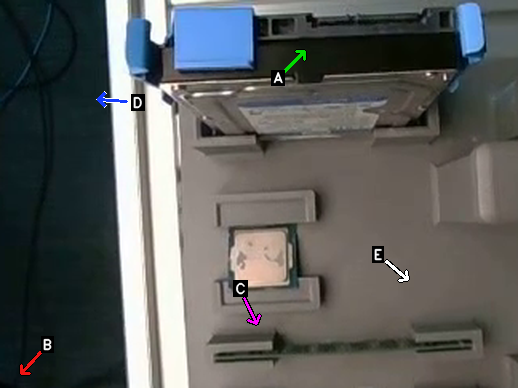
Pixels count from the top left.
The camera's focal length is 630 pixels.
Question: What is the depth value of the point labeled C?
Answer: Roughly 36 centimetres.

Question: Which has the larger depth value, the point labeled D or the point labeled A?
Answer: I think the point labeled D.

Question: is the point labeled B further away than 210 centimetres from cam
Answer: No

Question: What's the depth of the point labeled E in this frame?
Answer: 35 centimetres from the camera.

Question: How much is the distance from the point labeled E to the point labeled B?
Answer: Estimated: 106 centimetres.

